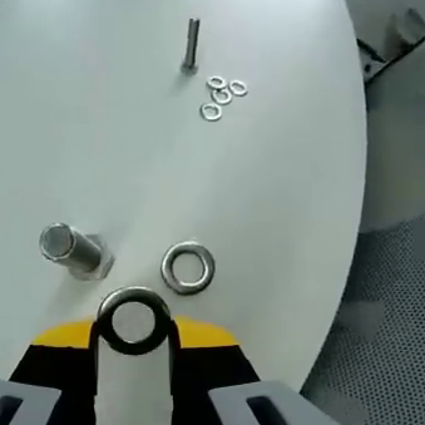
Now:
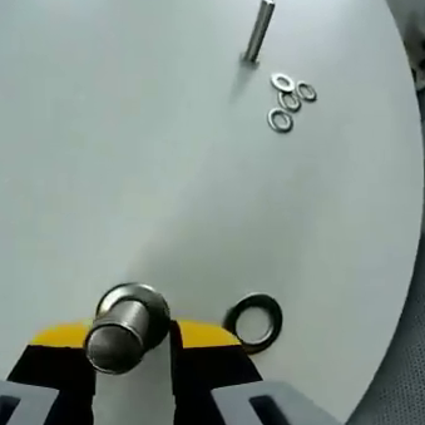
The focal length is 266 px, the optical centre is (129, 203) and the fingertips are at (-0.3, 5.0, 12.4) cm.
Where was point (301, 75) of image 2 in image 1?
[235, 76]
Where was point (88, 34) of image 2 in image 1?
[66, 52]
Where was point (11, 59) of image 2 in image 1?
[3, 74]
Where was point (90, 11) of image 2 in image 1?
[69, 33]
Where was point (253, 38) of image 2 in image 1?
[189, 48]
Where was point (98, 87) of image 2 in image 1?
[72, 95]
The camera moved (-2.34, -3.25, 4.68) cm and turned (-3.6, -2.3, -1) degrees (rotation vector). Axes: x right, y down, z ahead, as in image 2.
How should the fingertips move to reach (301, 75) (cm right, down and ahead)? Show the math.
In image 1: (235, 76)
Lens distortion: too large to triangulate
Estimated depth ≈ 16.2 cm
Right of the camera ≈ 13.8 cm
Down from the camera ≈ -10.3 cm
From the fingertips = (right, down, depth) - fingertips = (13.8, -10.3, 16.2) - (-0.3, 5.0, 12.4) = (14.1, -15.3, 3.8) cm
Between the fingers? no
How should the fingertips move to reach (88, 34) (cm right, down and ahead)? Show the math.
In image 1: (66, 52)
Lens distortion: too large to triangulate
Estimated depth ≈ 19.2 cm
Right of the camera ≈ -3.5 cm
Down from the camera ≈ -14.5 cm
From the fingertips = (right, down, depth) - fingertips = (-3.5, -14.5, 19.2) - (-0.3, 5.0, 12.4) = (-3.2, -19.5, 6.8) cm
Between the fingers? no
